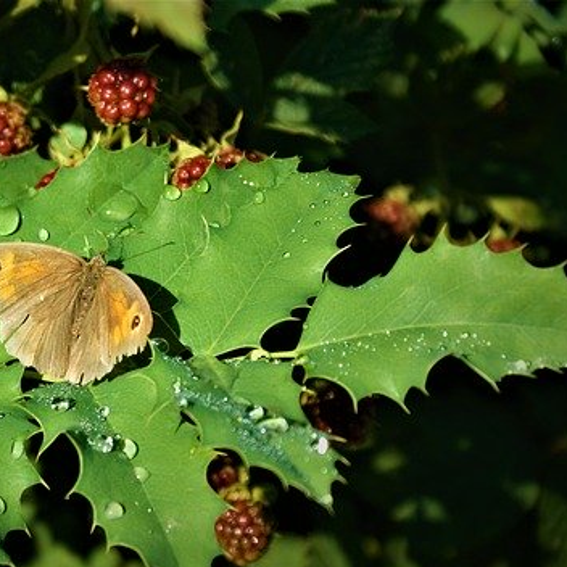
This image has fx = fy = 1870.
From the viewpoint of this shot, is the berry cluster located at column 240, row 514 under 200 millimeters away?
no
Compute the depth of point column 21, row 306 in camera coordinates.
386 millimeters
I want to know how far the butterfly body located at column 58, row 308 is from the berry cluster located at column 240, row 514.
69 millimeters
